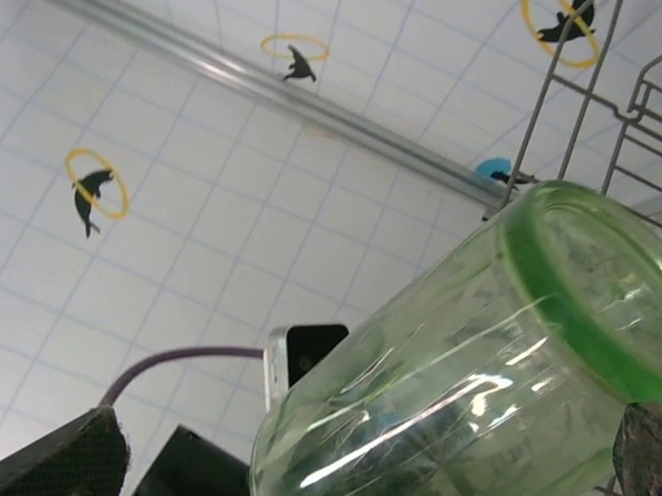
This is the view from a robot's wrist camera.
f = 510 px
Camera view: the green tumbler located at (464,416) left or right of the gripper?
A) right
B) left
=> A
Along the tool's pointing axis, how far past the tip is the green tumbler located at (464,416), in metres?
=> 0.019 m
